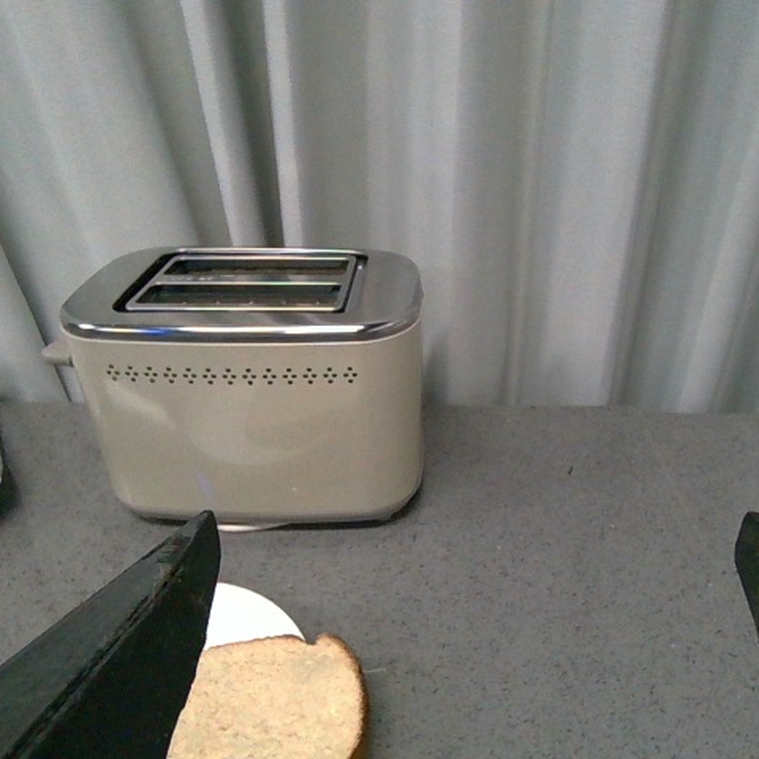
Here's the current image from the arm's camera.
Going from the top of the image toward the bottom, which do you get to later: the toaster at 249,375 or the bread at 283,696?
the bread

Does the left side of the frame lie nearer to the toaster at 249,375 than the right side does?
yes

